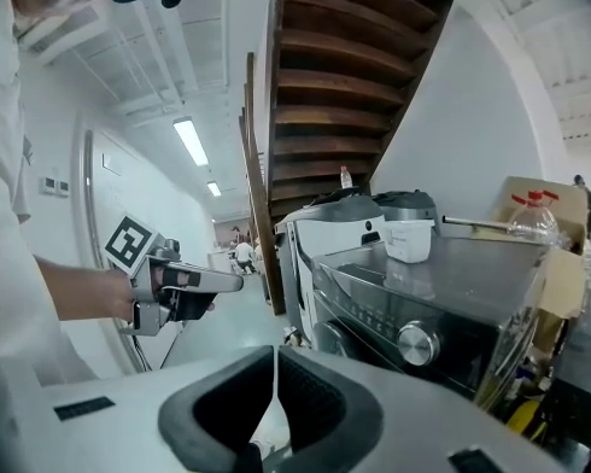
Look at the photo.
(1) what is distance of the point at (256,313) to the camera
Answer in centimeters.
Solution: 212.8 cm.
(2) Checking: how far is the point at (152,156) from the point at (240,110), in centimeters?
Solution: 129.1 cm.
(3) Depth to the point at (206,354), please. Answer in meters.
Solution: 1.333 m.
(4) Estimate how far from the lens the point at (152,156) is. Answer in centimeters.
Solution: 193.7 cm.
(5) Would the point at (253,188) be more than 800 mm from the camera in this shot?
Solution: Yep.
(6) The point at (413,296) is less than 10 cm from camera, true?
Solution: Nope.
